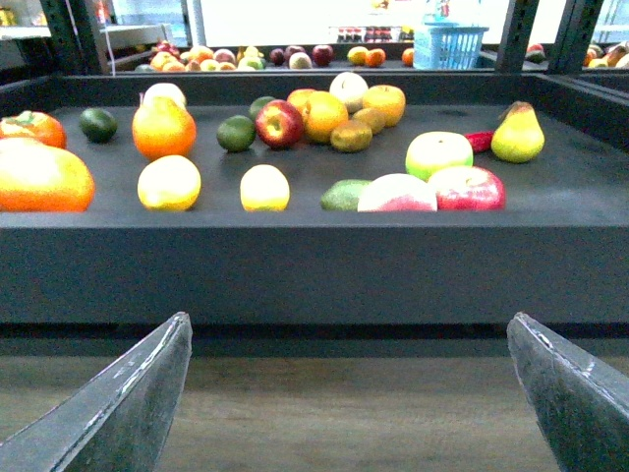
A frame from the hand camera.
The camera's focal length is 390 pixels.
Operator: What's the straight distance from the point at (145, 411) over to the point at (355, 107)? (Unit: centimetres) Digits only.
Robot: 83.1
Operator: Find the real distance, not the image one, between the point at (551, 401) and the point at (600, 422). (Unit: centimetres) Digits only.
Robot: 1.3
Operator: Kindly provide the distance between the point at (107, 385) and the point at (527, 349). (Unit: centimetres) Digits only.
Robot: 9.1
